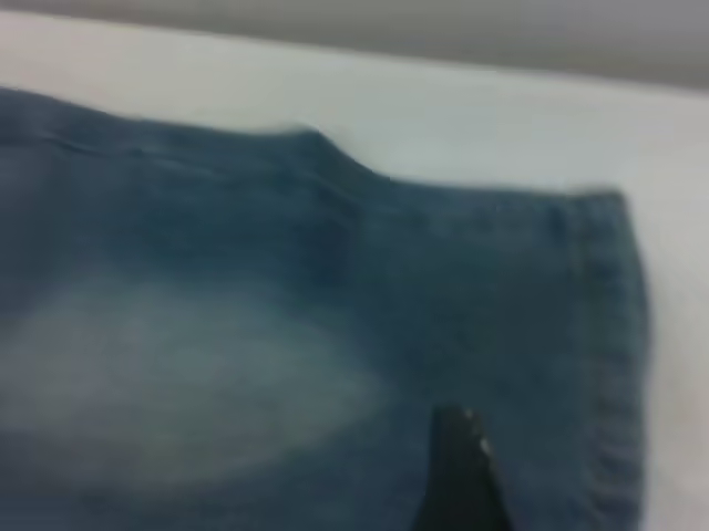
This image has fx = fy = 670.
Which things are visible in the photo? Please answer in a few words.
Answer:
Blue denim-like fabric, pale surface, dark gripper tip
Which is nearer to the camera, would you say: the spot at (x=604, y=366) or the surface at (x=237, y=27)?
Answer:
the spot at (x=604, y=366)
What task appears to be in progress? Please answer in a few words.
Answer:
Handling or folding a garment
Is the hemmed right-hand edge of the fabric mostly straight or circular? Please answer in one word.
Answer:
Straight
Tell me the distance from the camera to the surface at (x=211, y=39).
Answer:
13.6in
In this photo, does the surface at (x=246, y=239) lie less than 6in from the point the shot was taken from? Reply YES or NO.
Answer:
NO
